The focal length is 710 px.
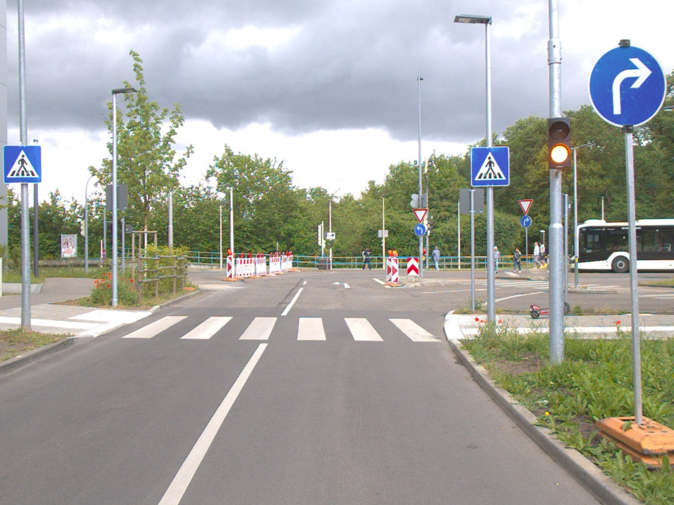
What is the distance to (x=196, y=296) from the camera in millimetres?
22531

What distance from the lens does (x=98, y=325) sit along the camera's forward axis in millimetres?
13533

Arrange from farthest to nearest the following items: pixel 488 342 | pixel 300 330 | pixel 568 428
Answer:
pixel 300 330 > pixel 488 342 > pixel 568 428

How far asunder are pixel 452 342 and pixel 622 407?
5748 mm

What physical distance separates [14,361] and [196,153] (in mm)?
14981

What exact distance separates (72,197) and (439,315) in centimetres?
5946

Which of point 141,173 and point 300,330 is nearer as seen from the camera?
point 300,330

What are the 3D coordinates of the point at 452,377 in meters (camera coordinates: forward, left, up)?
(8.73, -1.40, -1.46)

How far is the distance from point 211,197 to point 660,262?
44245 mm

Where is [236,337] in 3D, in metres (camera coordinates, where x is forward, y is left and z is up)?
(12.51, 1.77, -1.42)

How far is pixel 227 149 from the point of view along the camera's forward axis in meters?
69.9

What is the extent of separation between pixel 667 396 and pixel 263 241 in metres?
61.0

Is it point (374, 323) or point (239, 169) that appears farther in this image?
point (239, 169)

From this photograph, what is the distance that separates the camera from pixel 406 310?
19.1m

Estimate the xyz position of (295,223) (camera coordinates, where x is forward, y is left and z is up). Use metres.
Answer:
(66.60, 3.88, 2.64)

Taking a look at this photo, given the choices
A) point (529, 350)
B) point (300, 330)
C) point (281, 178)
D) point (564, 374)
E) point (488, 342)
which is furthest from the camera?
point (281, 178)

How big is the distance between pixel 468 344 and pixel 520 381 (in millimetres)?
3466

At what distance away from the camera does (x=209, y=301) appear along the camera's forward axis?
21308 mm

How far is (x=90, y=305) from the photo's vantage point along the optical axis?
57.0 feet

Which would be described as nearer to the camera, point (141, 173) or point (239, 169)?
point (141, 173)

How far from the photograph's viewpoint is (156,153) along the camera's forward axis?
21569 mm

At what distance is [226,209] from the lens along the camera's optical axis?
68181 millimetres

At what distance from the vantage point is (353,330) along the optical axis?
13.7 metres
